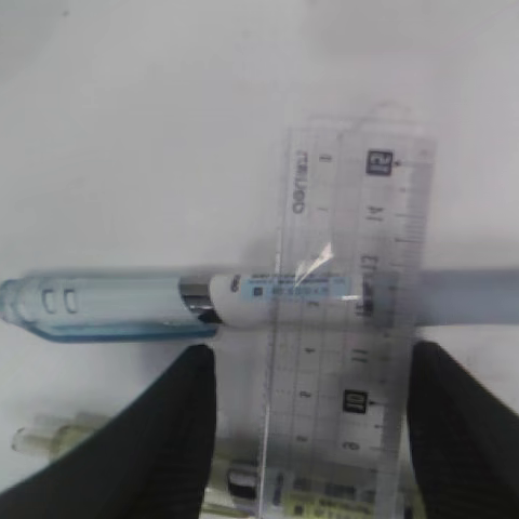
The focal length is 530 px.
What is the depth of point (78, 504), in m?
0.064
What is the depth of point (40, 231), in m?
0.128
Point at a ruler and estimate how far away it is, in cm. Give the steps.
Location: (358, 181)
Edges: (275, 314), (415, 327)
Size in the image = sqrt((415 - 275)^2 + (327 - 314)^2) = 141 px
Real size ≈ 3.1 cm
Depth = focal length * real size / size in the image = 530 * 3.1 / 141 = 11.7 cm
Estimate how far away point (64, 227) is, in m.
0.127
